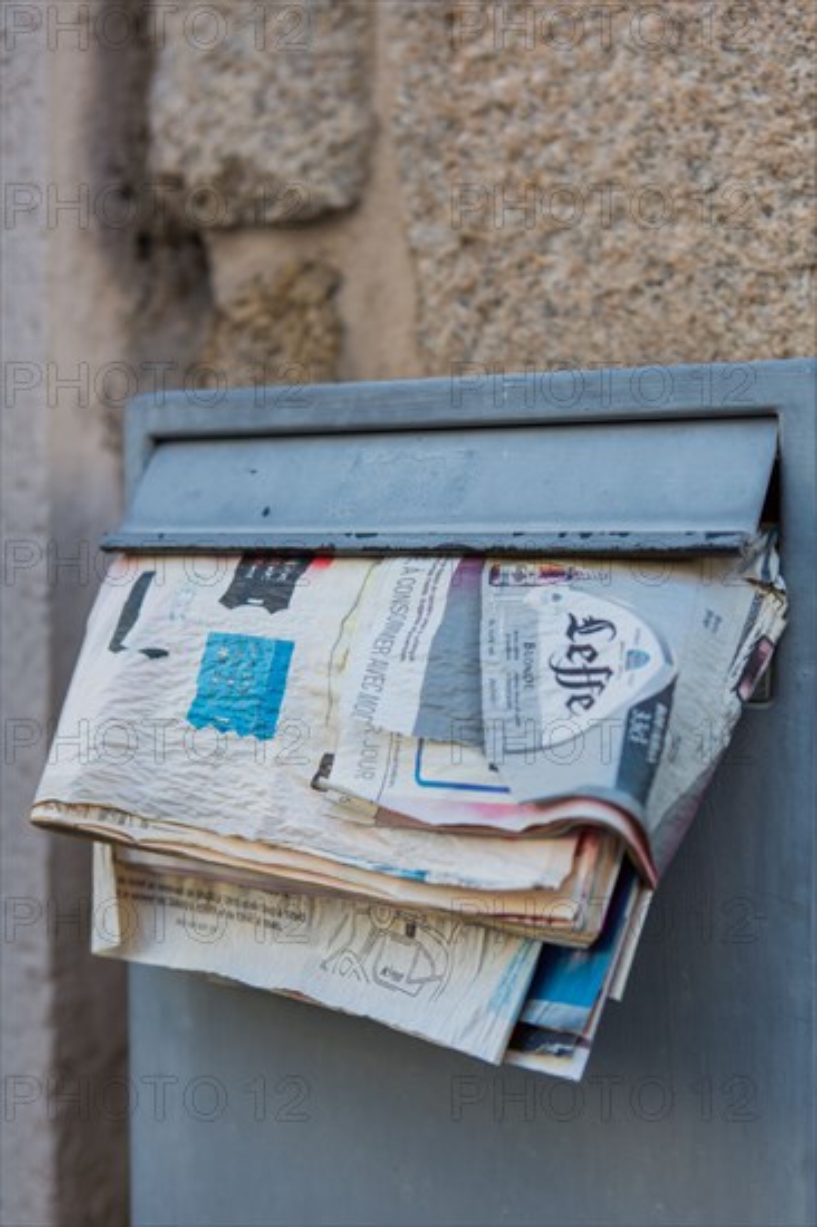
[INFO] longest side of the mailbox lid: 9.4 inches.
[INFO] Euclidean distance the mailbox lid located at (454, 489) to the folded newspaper located at (407, 777): 4.7 inches.
[INFO] camera depth of the folded newspaper located at (407, 777): 30.4 inches.
